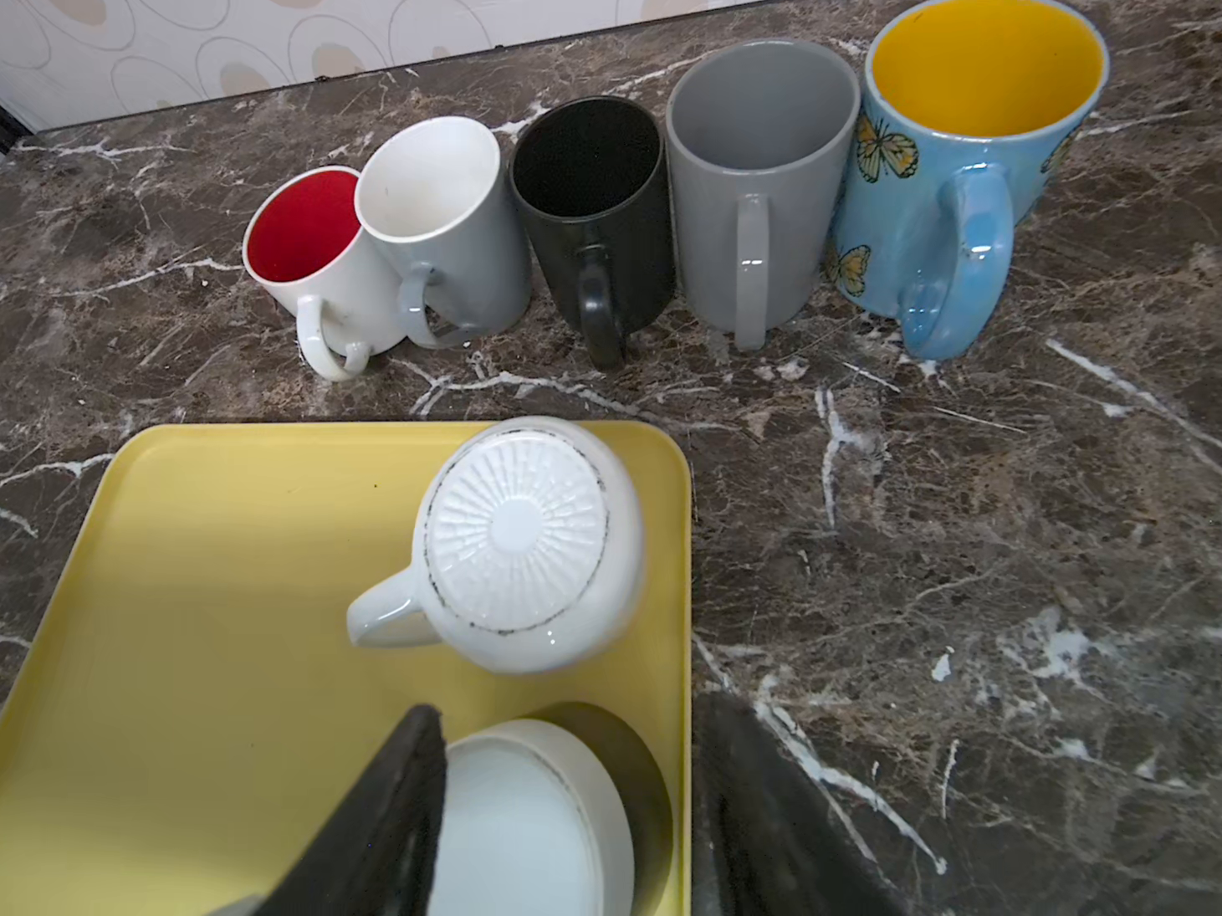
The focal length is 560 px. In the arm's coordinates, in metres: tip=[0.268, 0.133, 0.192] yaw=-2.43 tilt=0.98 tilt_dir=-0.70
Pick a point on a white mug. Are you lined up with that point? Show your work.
White mug: pixel (310, 279)
Spot straight below the gripper: (666, 730)
Gap right in the picture ≈ -0.169 m
Gap up in the picture ≈ 0.207 m
Picture right, in the arm's axes = (cos(yaw), sin(yaw)) = (cos(-2.43), sin(-2.43)) = (-0.757, -0.653)
Picture up, in the arm's axes = (-sin(yaw), cos(yaw)) = (0.653, -0.757)
Move = gap right · picture right + gap up · picture up = -0.169 · (-0.757, -0.653) + 0.207 · (0.653, -0.757) = (0.263, -0.046) m
New position = tip + move = (0.268, 0.133) + (0.263, -0.046) = (0.531, 0.087) m
Distance to move = √(0.263² + (-0.046)²) = 0.267 m
Lined up (within 0.02 m)? 0.267 ≥ 0.02, so no
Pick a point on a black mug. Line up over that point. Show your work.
Black mug: pixel (589, 178)
Spot straight below the gripper: (666, 730)
Gap right in the picture ≈ -0.015 m
Gap up in the picture ≈ 0.264 m
Picture right, in the arm's axes = (cos(yaw), sin(yaw)) = (cos(-2.43), sin(-2.43)) = (-0.757, -0.653)
Picture up, in the arm's axes = (-sin(yaw), cos(yaw)) = (0.653, -0.757)
Move = gap right · picture right + gap up · picture up = -0.015 · (-0.757, -0.653) + 0.264 · (0.653, -0.757) = (0.184, -0.190) m
New position = tip + move = (0.268, 0.133) + (0.184, -0.190) = (0.452, -0.057) m
Distance to move = √(0.184² + (-0.190)²) = 0.264 m
Lined up to begin with (within 0.02 m)? 0.264 ≥ 0.02, so no
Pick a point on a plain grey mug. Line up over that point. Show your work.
Plain grey mug: pixel (762, 109)
Spot straight below the gripper: (666, 730)
Gap right in the picture ≈ 0.077 m
Gap up in the picture ≈ 0.250 m
Picture right, in the arm's axes = (cos(yaw), sin(yaw)) = (cos(-2.43), sin(-2.43)) = (-0.757, -0.653)
Picture up, in the arm's axes = (-sin(yaw), cos(yaw)) = (0.653, -0.757)
Move = gap right · picture right + gap up · picture up = 0.077 · (-0.757, -0.653) + 0.250 · (0.653, -0.757) = (0.105, -0.240) m
New position = tip + move = (0.268, 0.133) + (0.105, -0.240) = (0.373, -0.107) m
Distance to move = √(0.105² + (-0.240)²) = 0.262 m
Lined up to begin with (within 0.02 m)? 0.262 ≥ 0.02, so no
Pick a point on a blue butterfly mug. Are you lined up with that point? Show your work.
Blue butterfly mug: pixel (985, 67)
Spot straight below the gripper: (666, 730)
Gap right in the picture ≈ 0.172 m
Gap up in the picture ≈ 0.242 m
Picture right, in the arm's axes = (cos(yaw), sin(yaw)) = (cos(-2.43), sin(-2.43)) = (-0.757, -0.653)
Picture up, in the arm's axes = (-sin(yaw), cos(yaw)) = (0.653, -0.757)
Move = gap right · picture right + gap up · picture up = 0.172 · (-0.757, -0.653) + 0.242 · (0.653, -0.757) = (0.028, -0.296) m
New position = tip + move = (0.268, 0.133) + (0.028, -0.296) = (0.296, -0.163) m
Distance to move = √(0.028² + (-0.296)²) = 0.297 m
Lined up (within 0.02 m)? 0.297 ≥ 0.02, so no
